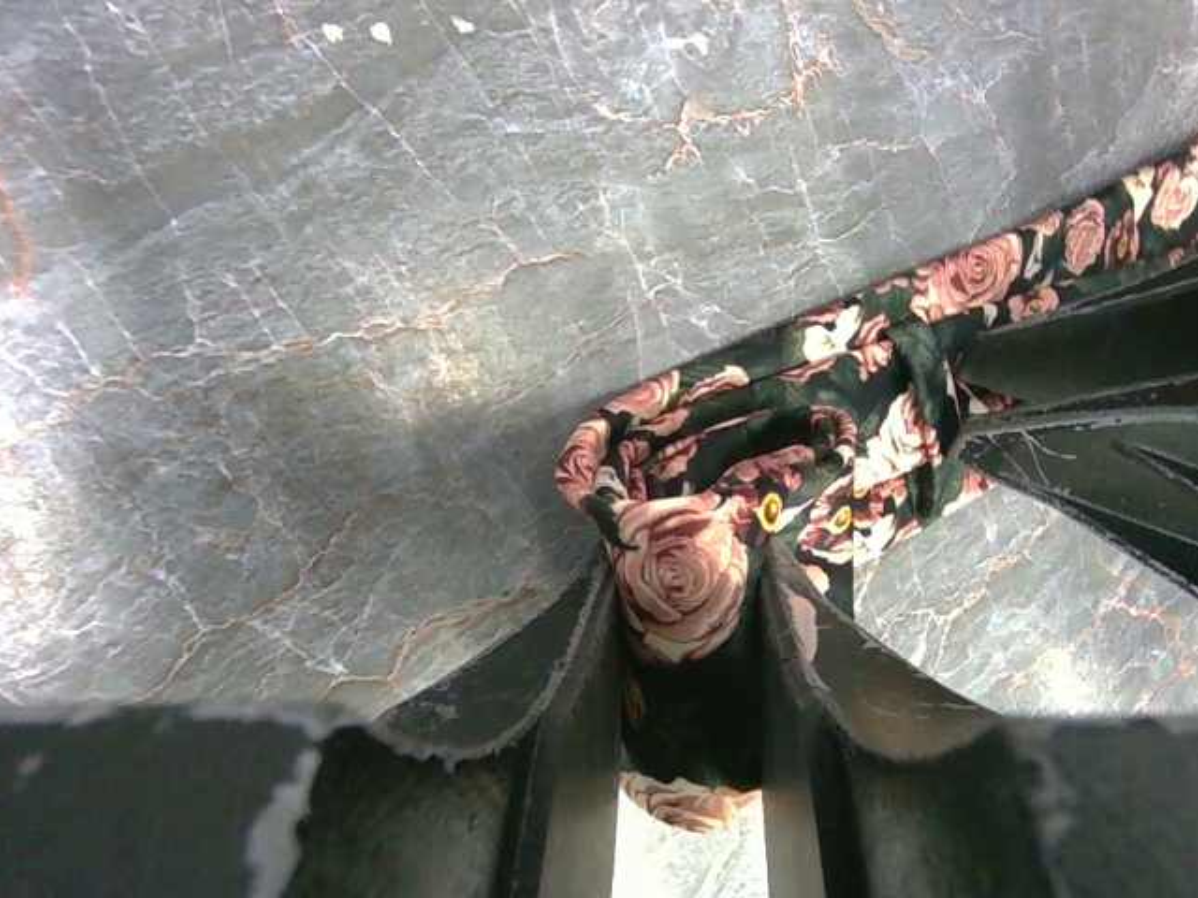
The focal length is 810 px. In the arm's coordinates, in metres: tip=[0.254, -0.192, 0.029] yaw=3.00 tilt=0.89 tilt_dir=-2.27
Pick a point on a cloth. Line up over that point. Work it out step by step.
Cloth: pixel (777, 421)
Where the gripper would land: (630, 526)
Offset right in the image ≈ 0.028 m
Offset up in the image ≈ 0.021 m
Image right, in the arm's axes = (cos(yaw), sin(yaw)) = (cos(3.00), sin(3.00)) = (-0.990, 0.141)
Image up, in the arm's axes = (-sin(yaw), cos(yaw)) = (-0.141, -0.990)
Move = offset right × image right + offset up × image up = 0.028 × (-0.990, 0.141) + 0.021 × (-0.141, -0.990) = (-0.031, -0.017) m
New position = tip + move = (0.254, -0.192) + (-0.031, -0.017) = (0.223, -0.209) m
Length of the move = √((-0.031)² + (-0.017)²) = 0.035 m
Lined up before moving (within 0.02 m)? 0.035 ≥ 0.02, so no
